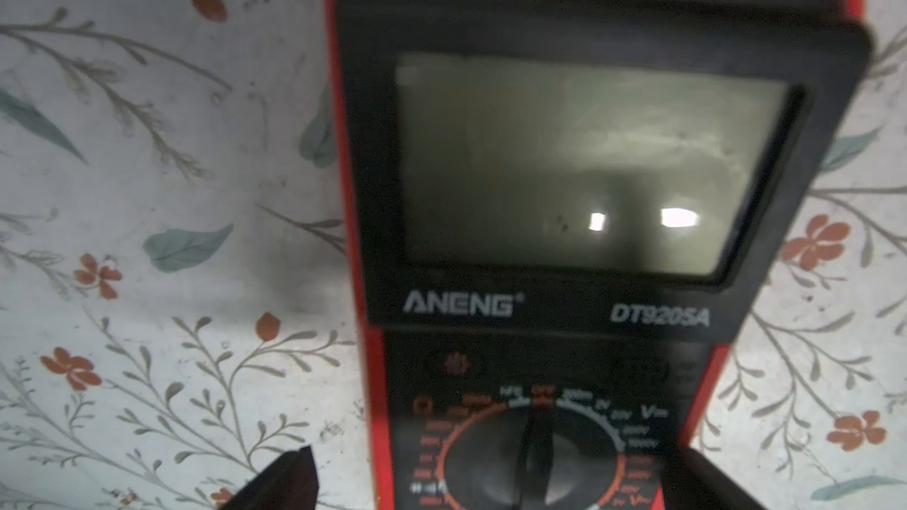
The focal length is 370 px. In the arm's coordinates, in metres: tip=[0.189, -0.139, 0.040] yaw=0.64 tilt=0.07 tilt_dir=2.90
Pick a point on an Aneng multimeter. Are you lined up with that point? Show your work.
Aneng multimeter: at (592, 89)
Spot straight below the gripper: (483, 463)
Offset right in the image ≈ 0.019 m
Offset up in the image ≈ 0.083 m
Image right, in the arm's axes = (cos(yaw), sin(yaw)) = (cos(0.64), sin(0.64)) = (0.802, 0.597)
Image up, in the arm's axes = (-sin(yaw), cos(yaw)) = (-0.597, 0.802)
Move = offset right × image right + offset up × image up = 0.019 × (0.802, 0.597) + 0.083 × (-0.597, 0.802) = (-0.034, 0.078) m
New position = tip + move = (0.189, -0.139) + (-0.034, 0.078) = (0.155, -0.061) m
Distance to move = √((-0.034)² + 0.078²) = 0.085 m
Lined up (within 0.02 m)? 0.085 ≥ 0.02, so no
